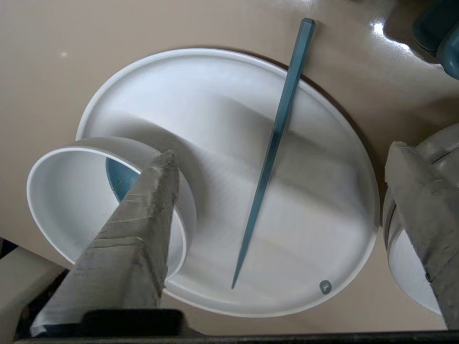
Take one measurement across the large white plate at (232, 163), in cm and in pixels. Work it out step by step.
Physical span ≈ 23.4 cm
Opposite edges: (166, 51), (316, 305)
Apparent span = √((316 − 166)² + (305 − 51)²) = 295 px
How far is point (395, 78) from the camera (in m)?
0.185
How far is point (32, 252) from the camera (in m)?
0.374
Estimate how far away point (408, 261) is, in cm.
15.9
